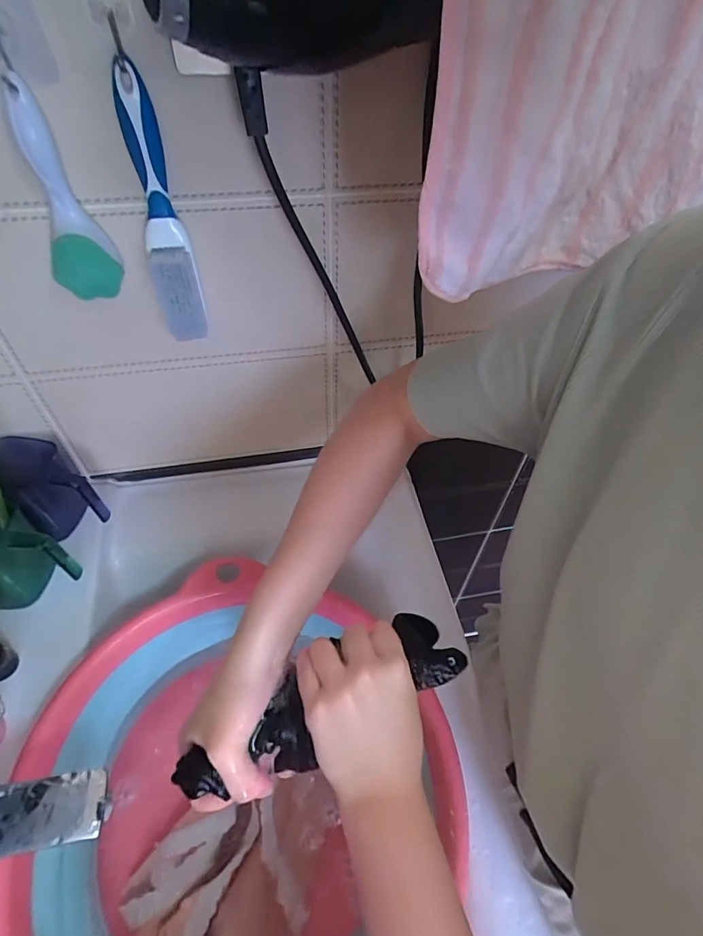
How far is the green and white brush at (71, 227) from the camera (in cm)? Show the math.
Edge pixels: (13, 70), (80, 298)
Actual size across the view ~ 17.2 cm
Size in pixels = sqrt((80 - 13)**2 + (298 - 70)**2) = 238 px
Focal length ~ 470 px
Distance = focal length * actual size / size in pixels = 470 * 17.2 / 238 = 34.0 cm
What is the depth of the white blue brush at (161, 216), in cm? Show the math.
Edge pixels: (118, 53), (190, 341)
Actual size across the view ~ 22.4 cm
Size in pixels = sqrt((190 - 118)**2 + (341 - 53)**2) = 297 px
Distance = focal length * actual size / size in pixels = 470 * 22.4 / 297 = 35.4 cm
